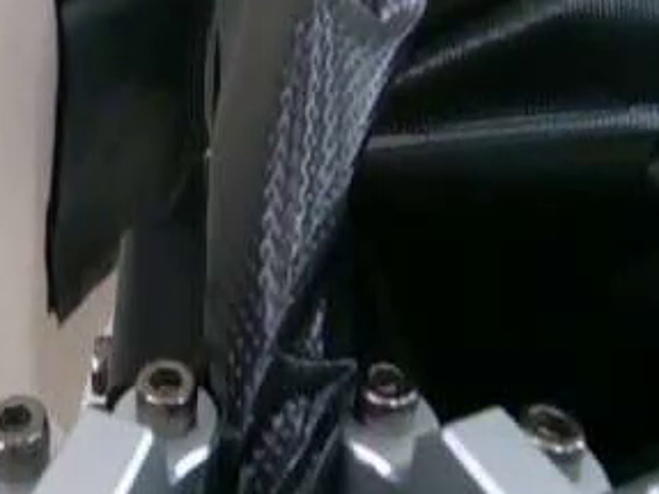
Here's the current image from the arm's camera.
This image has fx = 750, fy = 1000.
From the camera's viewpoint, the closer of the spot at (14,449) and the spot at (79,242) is the spot at (14,449).
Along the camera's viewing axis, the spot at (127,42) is 11.2 inches out.
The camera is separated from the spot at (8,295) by 14.9 inches.
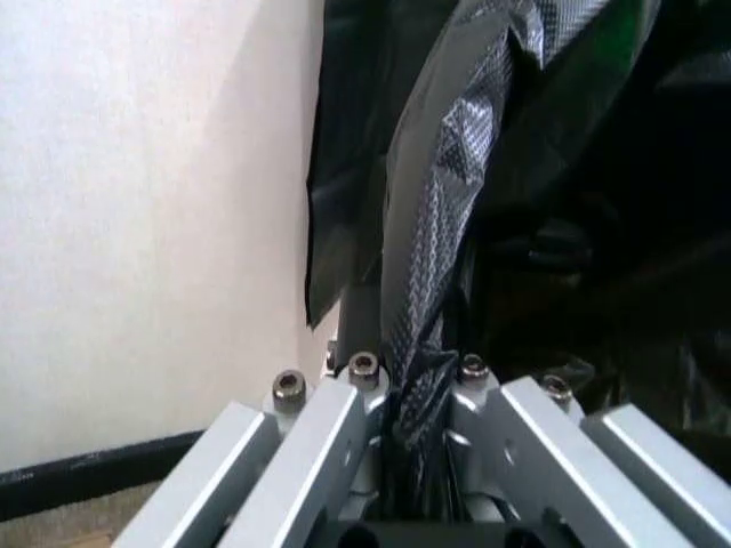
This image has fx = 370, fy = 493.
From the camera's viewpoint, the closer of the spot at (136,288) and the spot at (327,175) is the spot at (327,175).
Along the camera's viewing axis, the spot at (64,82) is 11.0 inches out.
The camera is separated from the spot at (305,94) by 13.8 inches.
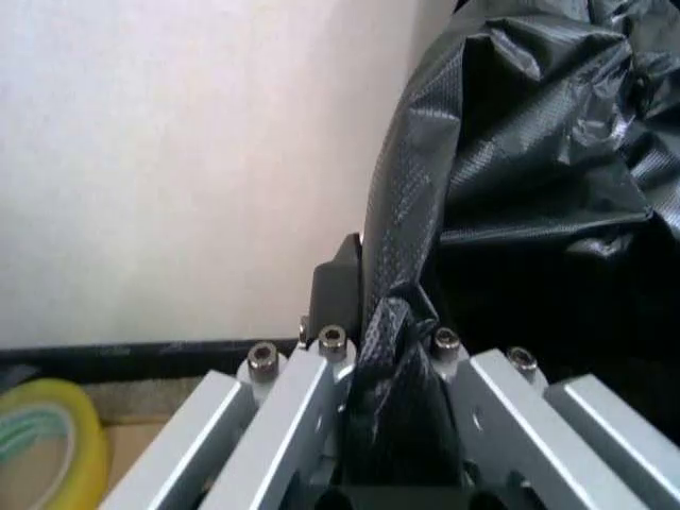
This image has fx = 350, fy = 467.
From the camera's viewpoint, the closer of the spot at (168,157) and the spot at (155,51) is the spot at (155,51).
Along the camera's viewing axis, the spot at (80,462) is 11.4 inches out.
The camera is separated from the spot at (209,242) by 14.9 inches.
